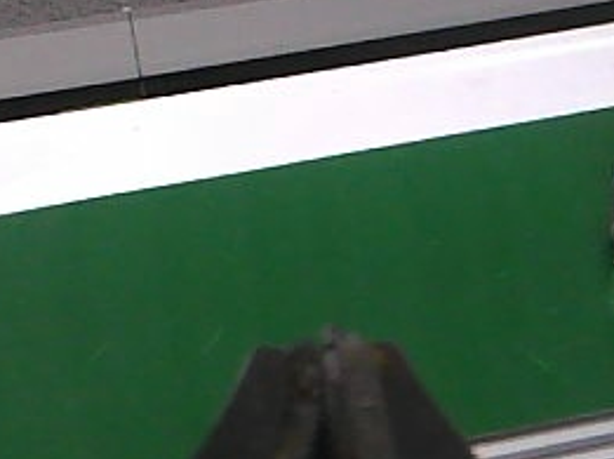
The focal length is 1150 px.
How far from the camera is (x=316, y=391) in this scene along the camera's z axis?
0.111 metres

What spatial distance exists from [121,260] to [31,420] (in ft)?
0.248

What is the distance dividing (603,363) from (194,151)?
0.275 m

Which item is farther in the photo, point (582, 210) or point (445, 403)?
point (582, 210)

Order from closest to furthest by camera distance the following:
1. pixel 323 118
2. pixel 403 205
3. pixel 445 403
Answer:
pixel 445 403
pixel 403 205
pixel 323 118

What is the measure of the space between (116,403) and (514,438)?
0.125 meters

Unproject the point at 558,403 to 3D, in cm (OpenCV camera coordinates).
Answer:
(7.8, 5.3, 35.9)

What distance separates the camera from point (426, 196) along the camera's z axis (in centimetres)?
44.0

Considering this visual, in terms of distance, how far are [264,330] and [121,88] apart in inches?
10.77

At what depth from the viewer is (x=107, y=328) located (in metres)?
0.399

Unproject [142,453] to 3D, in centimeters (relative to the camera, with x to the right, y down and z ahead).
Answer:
(-5.0, 6.8, 35.8)

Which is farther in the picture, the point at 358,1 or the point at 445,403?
the point at 358,1

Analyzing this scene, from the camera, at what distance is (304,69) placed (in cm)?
64.2

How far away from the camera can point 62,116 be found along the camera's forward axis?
0.617m

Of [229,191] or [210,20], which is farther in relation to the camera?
[210,20]

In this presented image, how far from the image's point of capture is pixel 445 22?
0.641 m

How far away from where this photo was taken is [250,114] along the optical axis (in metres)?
0.605

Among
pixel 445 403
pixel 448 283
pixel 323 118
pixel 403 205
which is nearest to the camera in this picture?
pixel 445 403

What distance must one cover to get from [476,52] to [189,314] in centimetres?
29.7

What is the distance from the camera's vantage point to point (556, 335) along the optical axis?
381 mm

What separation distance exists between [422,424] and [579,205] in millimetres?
343

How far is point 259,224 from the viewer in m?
0.435

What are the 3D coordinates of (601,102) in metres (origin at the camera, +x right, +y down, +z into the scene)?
(0.151, -0.065, 0.589)
